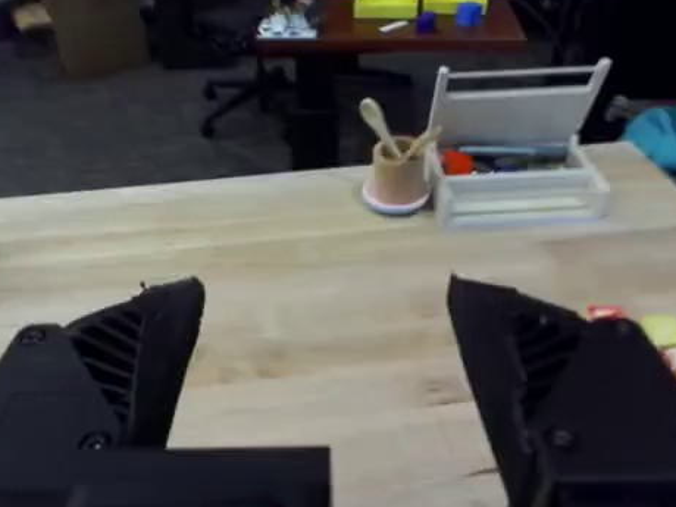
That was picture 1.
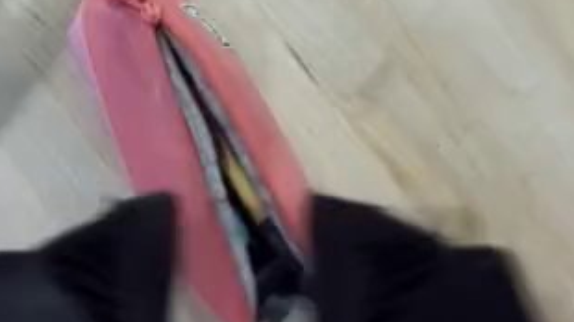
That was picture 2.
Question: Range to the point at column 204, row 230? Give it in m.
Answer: Estimated at 0.360m.

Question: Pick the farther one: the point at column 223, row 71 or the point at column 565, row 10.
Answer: That would be the point at column 565, row 10.

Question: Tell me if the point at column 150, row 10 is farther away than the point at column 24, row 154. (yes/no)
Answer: no

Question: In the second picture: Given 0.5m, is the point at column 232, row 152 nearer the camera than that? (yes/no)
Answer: yes

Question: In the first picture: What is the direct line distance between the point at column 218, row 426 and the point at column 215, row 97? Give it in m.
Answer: It comes to 2.616m.

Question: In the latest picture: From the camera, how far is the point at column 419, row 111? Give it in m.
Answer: Estimated at 0.438m.

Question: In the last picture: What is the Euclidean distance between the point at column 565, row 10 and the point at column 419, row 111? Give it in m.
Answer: It's about 0.116m.

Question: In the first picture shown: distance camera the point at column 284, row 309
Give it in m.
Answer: Depth: 0.524m.

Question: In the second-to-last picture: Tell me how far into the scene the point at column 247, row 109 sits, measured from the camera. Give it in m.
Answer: I'd estimate 2.707m.

